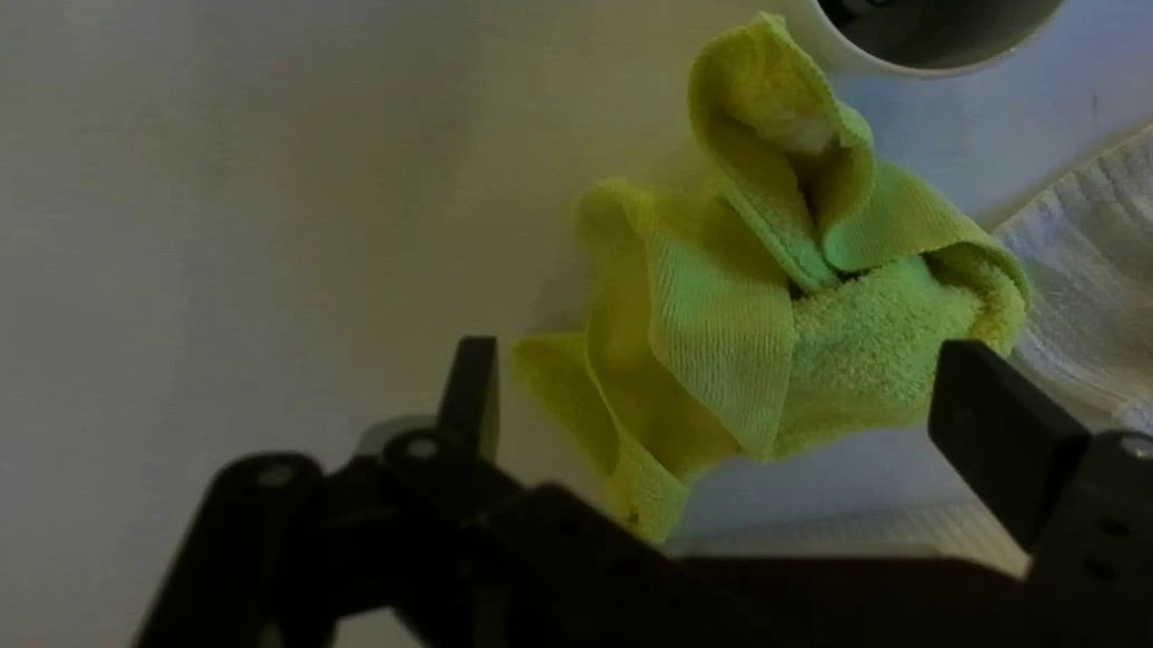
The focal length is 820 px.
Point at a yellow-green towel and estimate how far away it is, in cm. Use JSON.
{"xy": [773, 337], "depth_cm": 26.7}
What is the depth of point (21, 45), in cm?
39.6
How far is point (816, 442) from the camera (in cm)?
31.2
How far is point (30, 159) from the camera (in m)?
0.404
